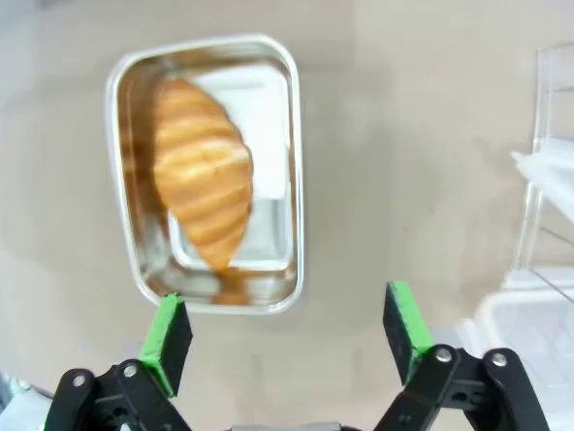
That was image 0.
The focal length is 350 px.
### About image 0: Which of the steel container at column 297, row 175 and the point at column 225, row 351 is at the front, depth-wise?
steel container at column 297, row 175

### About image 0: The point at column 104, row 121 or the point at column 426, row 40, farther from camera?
point at column 104, row 121

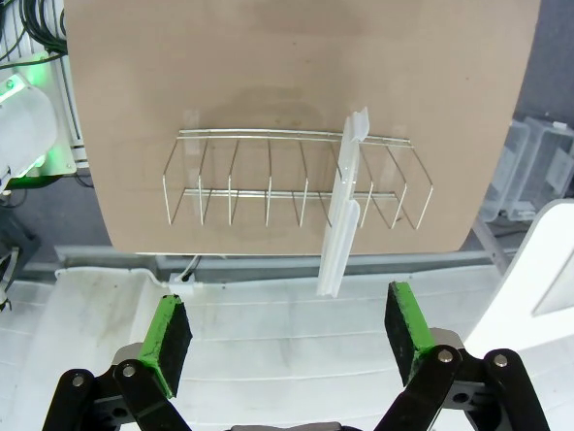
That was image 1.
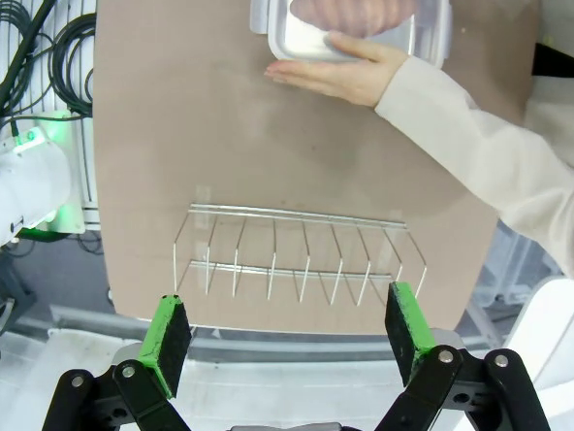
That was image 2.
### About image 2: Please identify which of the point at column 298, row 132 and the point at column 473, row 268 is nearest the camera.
point at column 298, row 132

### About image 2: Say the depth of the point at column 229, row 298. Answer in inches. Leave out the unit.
20.6

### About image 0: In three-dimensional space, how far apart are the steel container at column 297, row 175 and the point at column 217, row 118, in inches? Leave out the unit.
2.7

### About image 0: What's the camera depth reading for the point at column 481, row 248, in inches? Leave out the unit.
10.7

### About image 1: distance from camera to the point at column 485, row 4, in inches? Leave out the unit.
13.0

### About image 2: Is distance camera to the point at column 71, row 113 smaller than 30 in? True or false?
true

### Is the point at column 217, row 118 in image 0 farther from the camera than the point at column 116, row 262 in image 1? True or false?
false

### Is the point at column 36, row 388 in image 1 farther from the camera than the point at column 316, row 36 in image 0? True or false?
true

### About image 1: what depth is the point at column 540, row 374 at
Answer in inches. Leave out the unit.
50.4

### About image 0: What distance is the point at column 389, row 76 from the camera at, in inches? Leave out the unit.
9.5

